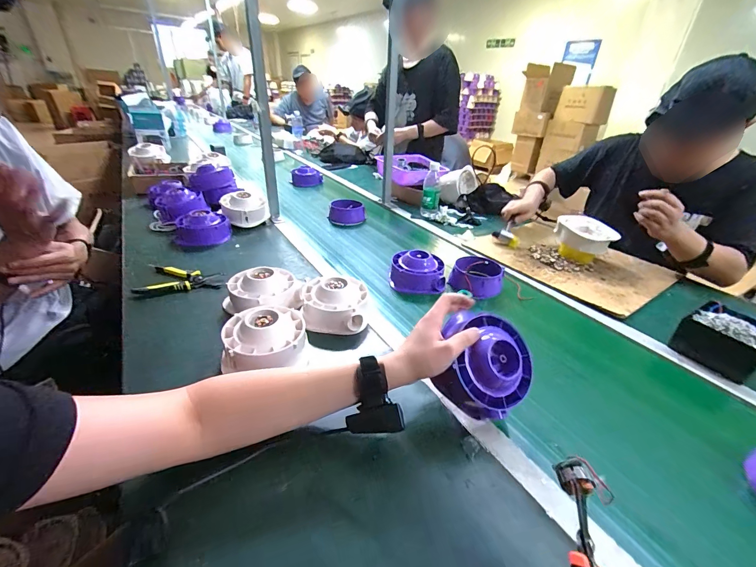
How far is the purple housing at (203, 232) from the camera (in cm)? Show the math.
Opposite edges: (175, 229), (231, 229)
True size ≈ 15.2 cm
Apparent size = 231 − 175 = 56 px
Focal length ≈ 340 px
Depth = focal length × true size ÷ apparent size = 340 × 15.2 ÷ 56 = 92.3 cm
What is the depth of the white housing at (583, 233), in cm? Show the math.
Opposite edges: (557, 218), (619, 239)
True size ≈ 18.6 cm
Apparent size = √((619 − 557)² + (239 − 218)²) = 65 px
Depth = focal length × true size ÷ apparent size = 340 × 18.6 ÷ 65 = 97.3 cm
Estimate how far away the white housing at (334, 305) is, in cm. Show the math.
Opposite edges: (302, 305), (367, 305)
True size ≈ 13.0 cm
Apparent size = 367 − 302 = 65 px
Depth = focal length × true size ÷ apparent size = 340 × 13.0 ÷ 65 = 68.0 cm
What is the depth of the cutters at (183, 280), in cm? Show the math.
Opposite edges: (131, 289), (223, 282)
True size ≈ 20.0 cm
Apparent size = √((223 − 131)² + (289 − 282)²) = 92 px
Depth = focal length × true size ÷ apparent size = 340 × 20.0 ÷ 92 = 73.9 cm
